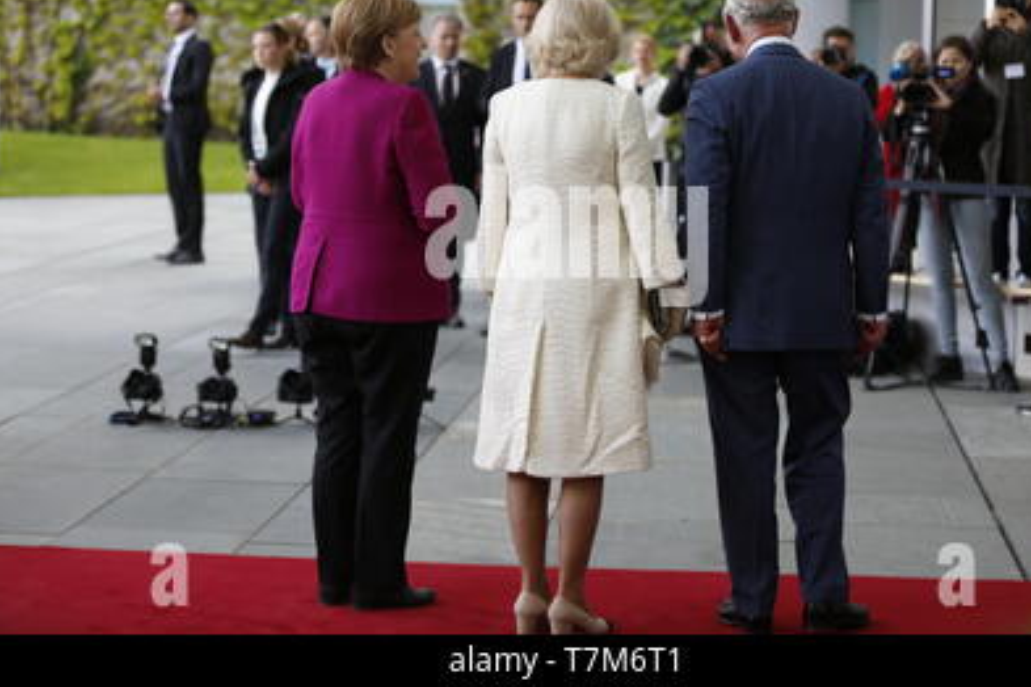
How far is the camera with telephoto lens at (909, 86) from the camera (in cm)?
932.0
